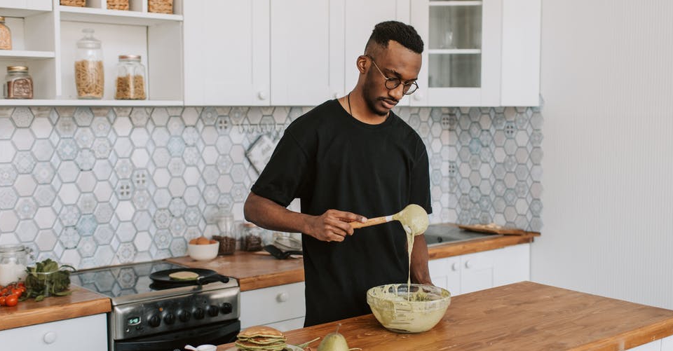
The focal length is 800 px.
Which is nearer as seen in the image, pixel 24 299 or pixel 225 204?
pixel 24 299

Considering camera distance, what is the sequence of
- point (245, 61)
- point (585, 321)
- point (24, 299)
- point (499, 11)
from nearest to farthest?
1. point (585, 321)
2. point (24, 299)
3. point (245, 61)
4. point (499, 11)

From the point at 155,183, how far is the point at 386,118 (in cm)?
152

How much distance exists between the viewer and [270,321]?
342 cm

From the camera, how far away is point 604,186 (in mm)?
4076

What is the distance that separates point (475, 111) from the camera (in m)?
4.75

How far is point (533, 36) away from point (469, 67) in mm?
405

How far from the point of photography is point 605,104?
4045 mm

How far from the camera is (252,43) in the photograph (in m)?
3.56

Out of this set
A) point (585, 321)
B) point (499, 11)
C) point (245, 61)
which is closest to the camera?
point (585, 321)

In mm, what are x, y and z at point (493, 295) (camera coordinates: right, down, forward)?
(546, 419, 2806)

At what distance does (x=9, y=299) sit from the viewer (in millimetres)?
2774

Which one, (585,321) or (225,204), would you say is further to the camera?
(225,204)

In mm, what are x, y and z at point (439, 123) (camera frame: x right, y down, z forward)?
(627, -315, 4895)

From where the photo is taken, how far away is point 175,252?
385 cm

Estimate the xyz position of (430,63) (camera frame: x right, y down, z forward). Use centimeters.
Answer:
(49, -59, 421)

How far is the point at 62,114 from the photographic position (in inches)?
136

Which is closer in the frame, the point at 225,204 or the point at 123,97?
the point at 123,97

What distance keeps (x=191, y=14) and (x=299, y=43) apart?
57 cm

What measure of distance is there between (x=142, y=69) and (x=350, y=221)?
1555 mm

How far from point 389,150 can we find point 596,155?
6.11 feet

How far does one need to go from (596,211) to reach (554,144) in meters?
0.43

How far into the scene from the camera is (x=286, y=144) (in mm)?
2554
